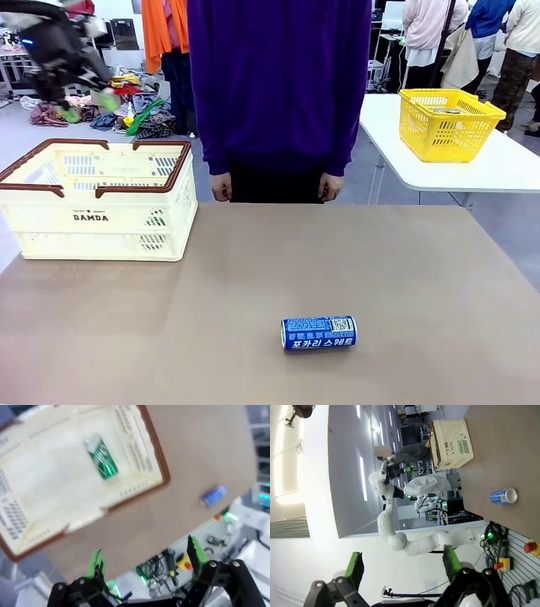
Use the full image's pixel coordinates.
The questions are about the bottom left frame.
The green can at (x=101, y=456) lies at roughly 16 inches from the camera.
Measured across, the green can at (x=101, y=456) comes to 2 inches.
